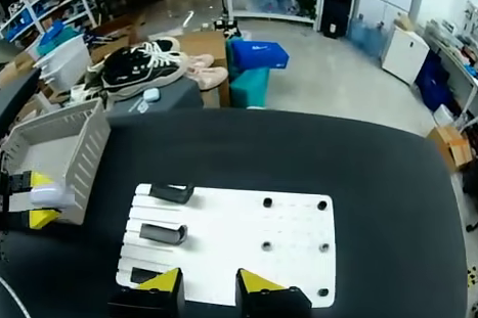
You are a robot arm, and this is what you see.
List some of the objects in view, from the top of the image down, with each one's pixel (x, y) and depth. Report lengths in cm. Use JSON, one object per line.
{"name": "cardboard box", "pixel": [212, 42], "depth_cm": 98.5}
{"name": "blue plastic box", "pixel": [248, 54], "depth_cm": 106.1}
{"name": "beige shoe", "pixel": [198, 61], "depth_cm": 81.5}
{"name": "black sneaker", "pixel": [138, 70], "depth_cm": 57.6}
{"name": "beige shoe", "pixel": [208, 79], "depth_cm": 76.3}
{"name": "teal storage bin", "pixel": [249, 89], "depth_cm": 107.1}
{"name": "white computer mouse", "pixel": [153, 95], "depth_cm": 61.7}
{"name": "gray plastic basket", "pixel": [67, 145], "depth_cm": 42.2}
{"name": "white board with holes", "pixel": [286, 239], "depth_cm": 26.7}

